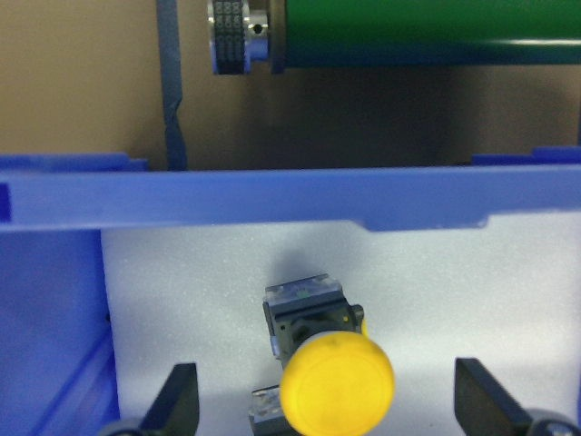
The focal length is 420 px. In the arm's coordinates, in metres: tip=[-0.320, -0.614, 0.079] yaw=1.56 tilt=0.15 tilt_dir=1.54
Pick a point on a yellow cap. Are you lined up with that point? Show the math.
Yellow cap: at (338, 383)
Going straight down, the gripper lands at: (323, 370)
Gap right in the image ~ 0.001 m
Gap up in the image ~ 0.004 m
Image right, in the arm's axes = (cos(yaw), sin(yaw)) = (cos(1.56), sin(1.56)) = (0.011, 1.000)
Image up, in the arm's axes = (-sin(yaw), cos(yaw)) = (-1.000, 0.011)
Move = gap right * image right + gap up * image up = 0.001 * (0.011, 1.000) + 0.004 * (-1.000, 0.011) = (-0.004, 0.001) m
Goal = tip + move = (-0.320, -0.614) + (-0.004, 0.001) = (-0.324, -0.613) m
Distance to move = sqrt((-0.004)**2 + 0.001**2) = 0.004 m
Lined up (within 0.02 m)? 0.004 < 0.02, so yes
